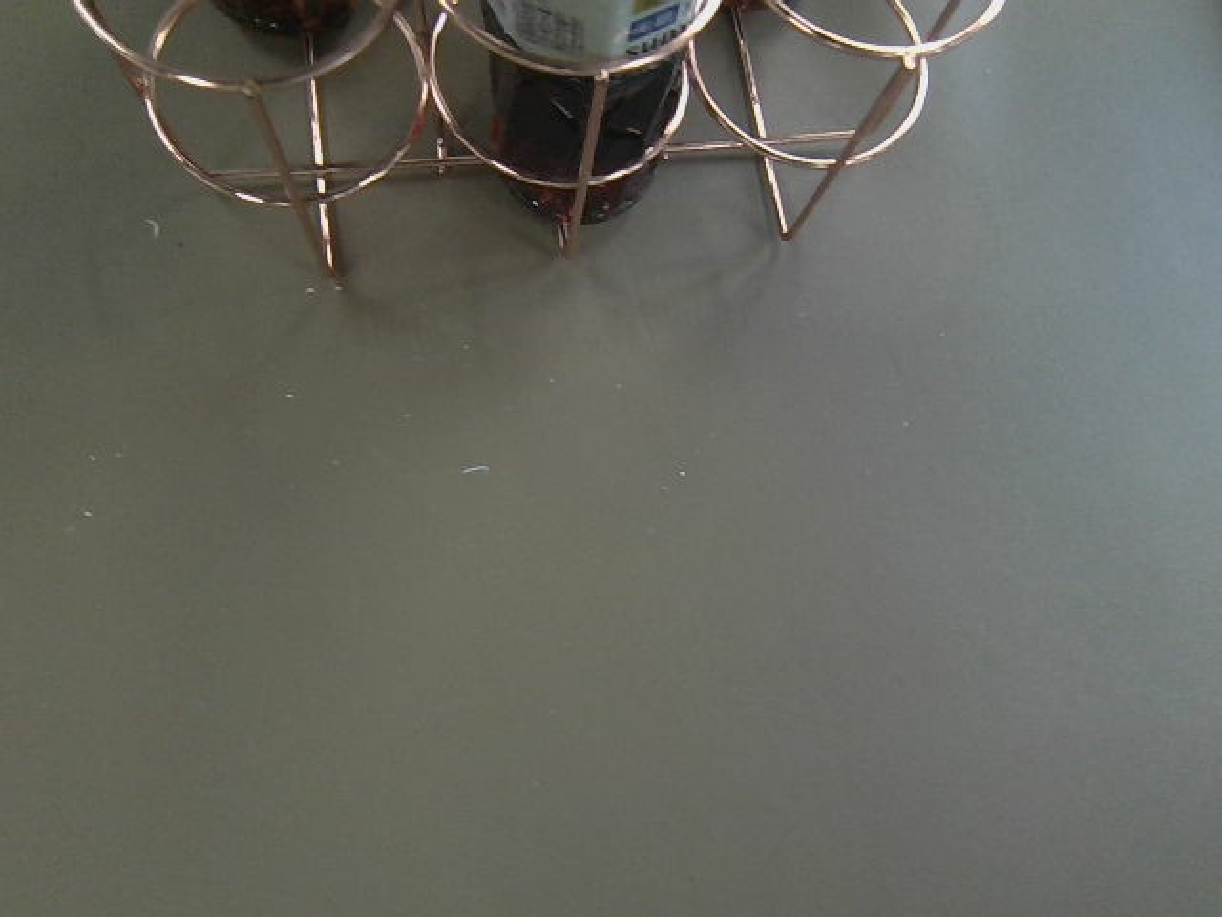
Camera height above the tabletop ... 13 inches.
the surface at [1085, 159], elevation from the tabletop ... 0 inches.
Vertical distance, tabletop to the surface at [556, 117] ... 3 inches.
